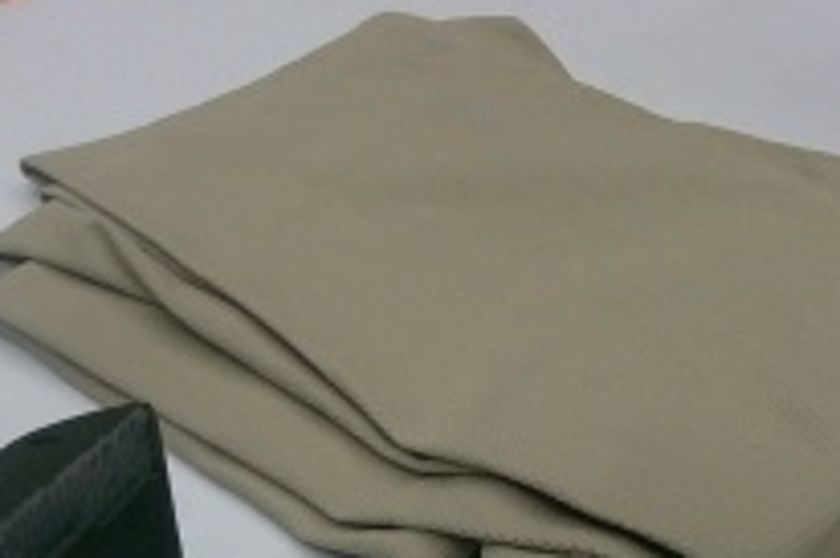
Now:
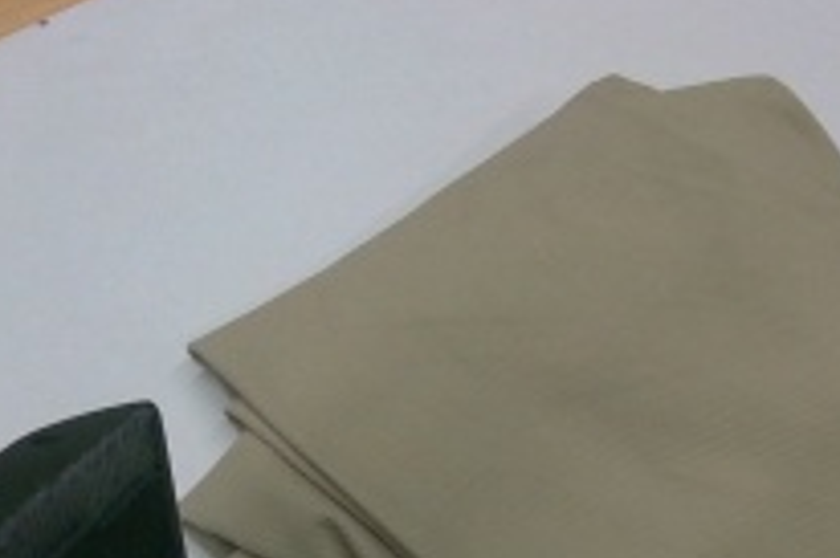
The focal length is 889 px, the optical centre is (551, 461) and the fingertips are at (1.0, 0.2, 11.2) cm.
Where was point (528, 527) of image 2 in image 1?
[264, 240]
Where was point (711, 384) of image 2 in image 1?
[428, 168]
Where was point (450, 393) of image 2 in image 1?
[224, 178]
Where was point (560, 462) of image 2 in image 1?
[300, 210]
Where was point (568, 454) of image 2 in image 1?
[308, 206]
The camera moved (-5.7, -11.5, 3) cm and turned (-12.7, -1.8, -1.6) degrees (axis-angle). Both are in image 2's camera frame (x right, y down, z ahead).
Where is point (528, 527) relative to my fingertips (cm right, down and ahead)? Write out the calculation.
Match in image 1: (264, 240)
Lens distortion: small
With the camera's turn undone = (264, 240) rotated by (12.7, 1.8, 1.6) degrees = (281, 10)
Shift in y = 10 - 527 = -517 px
Pixels from centre = 10 - 461 = -451 px
Depth = (focal length * move down - pixels from centre * move ahead) / shift = (889 * (-11.5) - (-451) * 3) / (-517) = (-10223.5 - (-1353)) / (-517) = -8870.5 / (-517) = 17.2 cm
Right of the camera = (x - centre x) * depth / focal length = (528 - 551) * 17.2 / 889 = -0.4 cm
Down from the camera = (y - centre y) * depth / focal length = (527 - 461) * 17.2 / 889 = 1.3 cm
From the fingertips = (right, down, depth) - fingertips = (-0.4, 1.3, 17.2) - (1.0, 0.2, 11.2) = (-1.4, 1.1, 6.0) cm
Between the fingers? no
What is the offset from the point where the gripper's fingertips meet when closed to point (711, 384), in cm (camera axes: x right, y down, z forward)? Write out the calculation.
Match in image 1: (428, 168)
Lens distortion: small
With the camera's turn undone = (428, 168) rotated by (12.7, 1.8, 1.6) degrees = (457, -74)
Shift in y = -74 - 384 = -458 px
Pixels from centre = -74 - 461 = -535 px
Depth = (focal length * move down - pixels from centre * move ahead) / shift = (889 * (-11.5) - (-535) * 3) / (-458) = (-10223.5 - (-1605)) / (-458) = -8618.5 / (-458) = 18.8 cm
Right of the camera = (x - centre x) * depth / focal length = (711 - 551) * 18.8 / 889 = 3.4 cm
Down from the camera = (y - centre y) * depth / focal length = (384 - 461) * 18.8 / 889 = -1.6 cm
From the fingertips = (right, down, depth) - fingertips = (3.4, -1.6, 18.8) - (1.0, 0.2, 11.2) = (2.4, -1.8, 7.6) cm
Between the fingers? no
